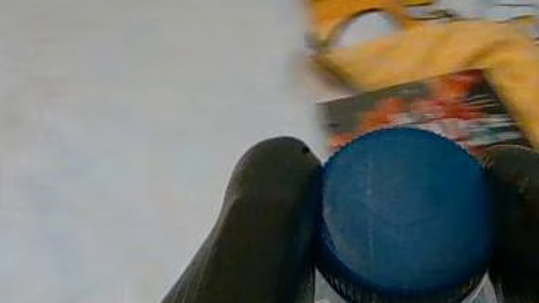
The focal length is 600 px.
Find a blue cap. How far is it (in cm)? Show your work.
Pixel: (405, 218)
Endpoints: (321, 223), (492, 223)
Span in pixels = 492 - 321 = 171 px
Real span ≈ 2.5 cm
Distance = focal length * real span / span in pixels = 600 * 2.5 / 171 = 8.8 cm
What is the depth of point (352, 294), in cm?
8.3
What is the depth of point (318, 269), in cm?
8.8
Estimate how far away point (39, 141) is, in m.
0.433
